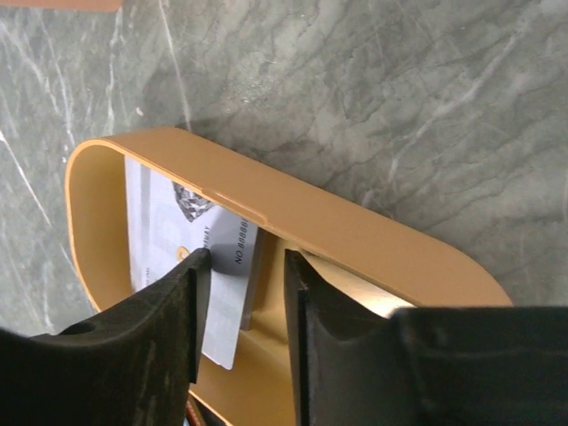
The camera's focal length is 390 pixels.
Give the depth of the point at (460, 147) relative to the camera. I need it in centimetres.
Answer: It's roughly 11.9 centimetres from the lens.
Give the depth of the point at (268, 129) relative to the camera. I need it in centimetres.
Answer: It's roughly 15.3 centimetres from the lens.
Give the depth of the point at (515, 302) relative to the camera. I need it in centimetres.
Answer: It's roughly 12.5 centimetres from the lens.
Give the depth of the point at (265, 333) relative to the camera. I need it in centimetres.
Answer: It's roughly 18.7 centimetres from the lens.
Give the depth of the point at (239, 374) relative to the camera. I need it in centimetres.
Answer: It's roughly 17.7 centimetres from the lens.
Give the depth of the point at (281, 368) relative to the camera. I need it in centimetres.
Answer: It's roughly 18.3 centimetres from the lens.
